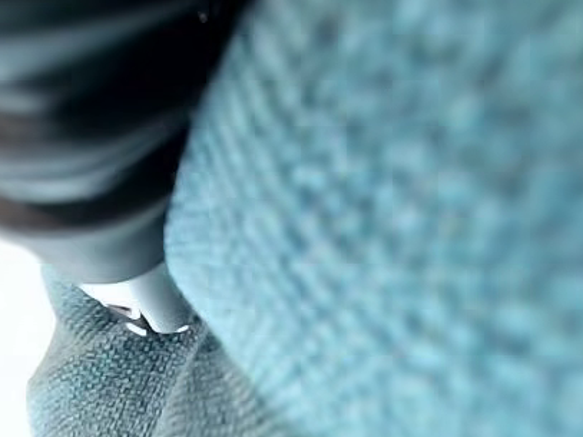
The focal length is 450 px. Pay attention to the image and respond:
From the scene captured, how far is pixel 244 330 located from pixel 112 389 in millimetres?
47

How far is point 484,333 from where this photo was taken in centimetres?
4.7

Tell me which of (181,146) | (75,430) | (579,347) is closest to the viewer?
(579,347)

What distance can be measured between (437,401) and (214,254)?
3.6 cm

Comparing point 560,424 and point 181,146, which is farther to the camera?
point 181,146

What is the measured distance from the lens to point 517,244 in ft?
0.147

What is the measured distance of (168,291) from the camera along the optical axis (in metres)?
0.089

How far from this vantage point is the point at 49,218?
2.57 inches

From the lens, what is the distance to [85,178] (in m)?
0.061

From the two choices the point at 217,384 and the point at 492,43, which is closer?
the point at 492,43

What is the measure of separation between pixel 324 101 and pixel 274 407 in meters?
0.044

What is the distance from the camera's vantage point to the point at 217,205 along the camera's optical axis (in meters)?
0.064

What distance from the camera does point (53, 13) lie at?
47 millimetres

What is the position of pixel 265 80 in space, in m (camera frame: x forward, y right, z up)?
(0.054, -0.003, 0.016)

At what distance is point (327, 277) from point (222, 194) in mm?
19

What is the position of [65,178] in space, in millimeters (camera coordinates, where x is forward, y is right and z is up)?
(60, -31, 6)

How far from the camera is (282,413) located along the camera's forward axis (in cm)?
6.6

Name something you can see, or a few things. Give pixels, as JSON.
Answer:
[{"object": "cloth", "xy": [443, 257]}]
